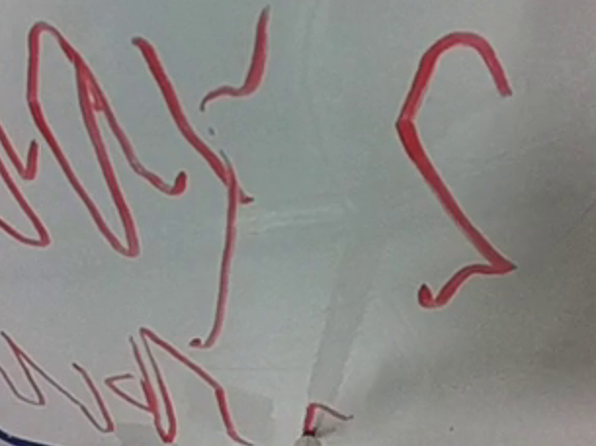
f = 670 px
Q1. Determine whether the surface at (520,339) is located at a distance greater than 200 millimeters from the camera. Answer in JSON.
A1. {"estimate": false}

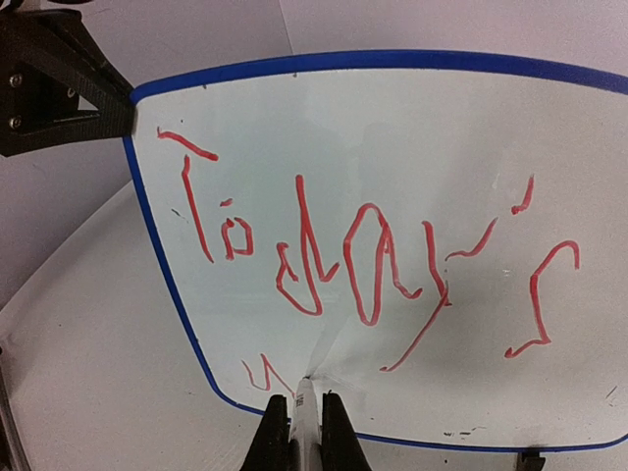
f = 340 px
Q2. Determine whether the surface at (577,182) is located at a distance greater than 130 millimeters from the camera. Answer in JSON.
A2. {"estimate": false}

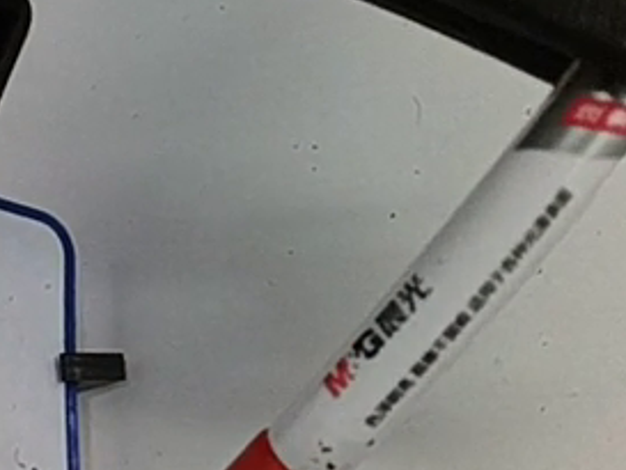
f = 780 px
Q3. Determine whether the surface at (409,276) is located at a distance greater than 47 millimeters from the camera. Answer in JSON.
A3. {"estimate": true}

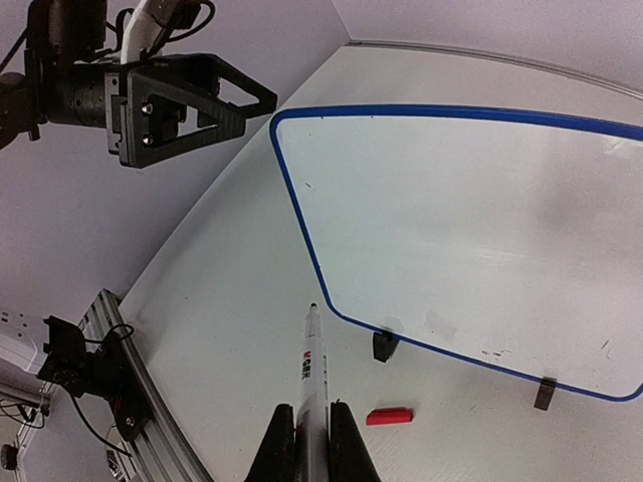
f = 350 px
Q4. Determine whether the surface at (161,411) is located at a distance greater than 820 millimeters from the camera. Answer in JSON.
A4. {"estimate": false}

